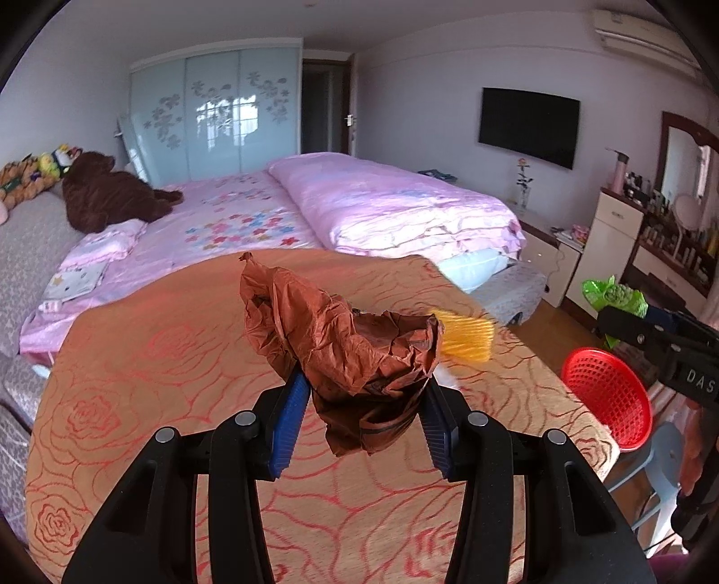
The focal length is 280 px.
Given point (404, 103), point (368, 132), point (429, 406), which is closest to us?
point (429, 406)

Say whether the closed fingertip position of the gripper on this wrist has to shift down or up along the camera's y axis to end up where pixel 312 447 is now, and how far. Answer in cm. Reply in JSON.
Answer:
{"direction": "down", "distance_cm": 7.8}

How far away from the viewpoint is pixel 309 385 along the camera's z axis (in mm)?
103

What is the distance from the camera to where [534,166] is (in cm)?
157.5

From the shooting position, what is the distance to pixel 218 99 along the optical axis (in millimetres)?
2371

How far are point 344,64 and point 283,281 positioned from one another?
4.380 m

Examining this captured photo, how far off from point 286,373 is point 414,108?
3309mm

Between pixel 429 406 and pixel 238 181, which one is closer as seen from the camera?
pixel 429 406

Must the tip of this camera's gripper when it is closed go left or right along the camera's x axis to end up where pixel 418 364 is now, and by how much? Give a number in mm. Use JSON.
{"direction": "right", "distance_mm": 21}

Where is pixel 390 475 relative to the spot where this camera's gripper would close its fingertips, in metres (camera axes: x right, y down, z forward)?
(0.023, 0.093, 0.042)

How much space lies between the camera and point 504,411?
21.9cm

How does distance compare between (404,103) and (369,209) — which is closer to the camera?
(369,209)

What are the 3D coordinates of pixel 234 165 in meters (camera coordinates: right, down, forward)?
(-1.564, -1.690, 2.940)

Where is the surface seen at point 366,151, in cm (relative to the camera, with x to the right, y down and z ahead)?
(9.6, -215.8, 364.2)

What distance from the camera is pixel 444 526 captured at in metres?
0.136

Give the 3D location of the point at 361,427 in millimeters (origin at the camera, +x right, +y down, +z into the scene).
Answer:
(1, 47, 94)

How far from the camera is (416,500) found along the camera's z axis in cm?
15.5

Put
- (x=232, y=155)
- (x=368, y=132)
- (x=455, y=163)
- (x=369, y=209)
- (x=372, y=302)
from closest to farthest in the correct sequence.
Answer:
1. (x=372, y=302)
2. (x=369, y=209)
3. (x=455, y=163)
4. (x=232, y=155)
5. (x=368, y=132)

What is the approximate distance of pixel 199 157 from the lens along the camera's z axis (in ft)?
8.779

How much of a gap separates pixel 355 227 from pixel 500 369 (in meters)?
0.535

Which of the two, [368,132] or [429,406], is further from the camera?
[368,132]

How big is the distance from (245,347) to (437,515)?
235 mm

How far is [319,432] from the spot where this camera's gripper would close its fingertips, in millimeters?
103

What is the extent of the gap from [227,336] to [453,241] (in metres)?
0.768

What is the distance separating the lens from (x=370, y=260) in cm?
45.5

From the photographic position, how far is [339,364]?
93 mm

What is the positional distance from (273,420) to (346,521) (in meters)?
0.131
